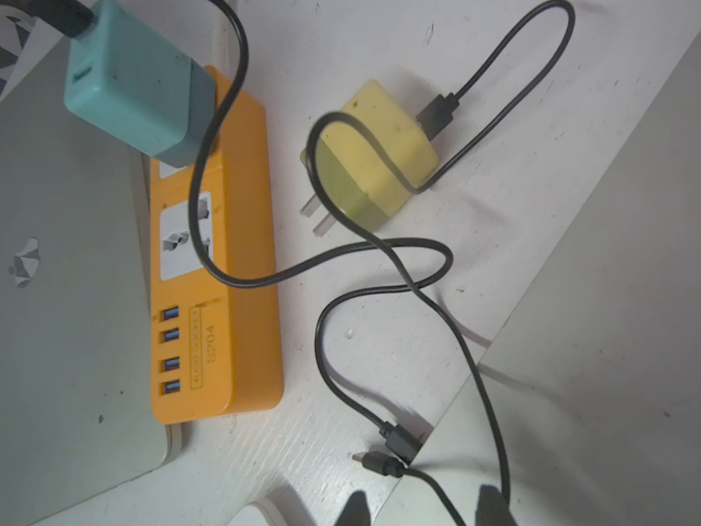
Question: What is the distance between the camera and point [643, 407], in cm?
Answer: 10.6 cm.

Question: Next: depth of point [465, 63] minus depth of point [559, 280]. [cm]
Answer: 4.6 cm.

Question: closest to cam between point [605, 430] and point [623, 54]?
Answer: Point [605, 430].

Question: Please report the distance between the lens and point [592, 441]. [cm]
Answer: 11.0 cm.

